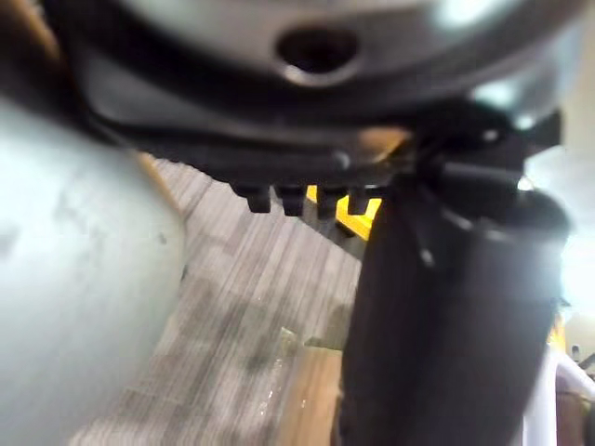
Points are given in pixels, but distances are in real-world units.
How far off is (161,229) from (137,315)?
28 millimetres

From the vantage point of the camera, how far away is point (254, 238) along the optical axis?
78.8cm

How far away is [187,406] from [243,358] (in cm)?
15.3

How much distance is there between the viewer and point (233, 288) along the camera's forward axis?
0.73 meters

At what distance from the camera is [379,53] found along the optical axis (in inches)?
1.60

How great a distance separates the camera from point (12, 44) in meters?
0.04

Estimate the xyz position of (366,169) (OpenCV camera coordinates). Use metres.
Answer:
(0.013, -0.015, 0.060)

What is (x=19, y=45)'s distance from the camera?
1.82 inches

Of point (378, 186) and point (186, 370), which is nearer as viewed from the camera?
point (378, 186)

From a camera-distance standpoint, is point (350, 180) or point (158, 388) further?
point (158, 388)

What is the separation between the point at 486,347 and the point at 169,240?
0.255ft

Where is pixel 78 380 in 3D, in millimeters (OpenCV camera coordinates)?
(-60, 37, 72)

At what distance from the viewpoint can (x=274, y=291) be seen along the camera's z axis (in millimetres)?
793

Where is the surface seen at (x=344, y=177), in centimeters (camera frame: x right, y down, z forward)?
(0.8, -1.4, 6.4)

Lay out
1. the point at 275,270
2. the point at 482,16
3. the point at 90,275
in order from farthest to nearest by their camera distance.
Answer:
1. the point at 275,270
2. the point at 90,275
3. the point at 482,16

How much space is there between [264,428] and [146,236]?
80.5cm

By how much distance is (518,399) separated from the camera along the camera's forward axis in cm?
5.0

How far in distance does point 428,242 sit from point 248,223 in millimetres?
765

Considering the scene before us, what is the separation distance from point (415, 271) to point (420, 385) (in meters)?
0.02

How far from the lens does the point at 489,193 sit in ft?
0.16

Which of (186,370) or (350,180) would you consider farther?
(186,370)

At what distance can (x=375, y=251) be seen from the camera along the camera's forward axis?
0.06 metres

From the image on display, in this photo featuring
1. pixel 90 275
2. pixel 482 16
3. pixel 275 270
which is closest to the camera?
pixel 482 16
